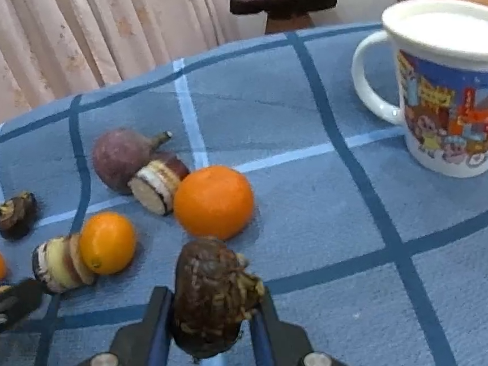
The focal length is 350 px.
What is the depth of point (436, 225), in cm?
16.7
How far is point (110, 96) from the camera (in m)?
0.296
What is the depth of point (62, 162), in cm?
29.5
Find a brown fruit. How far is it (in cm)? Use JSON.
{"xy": [213, 305], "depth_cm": 10.0}
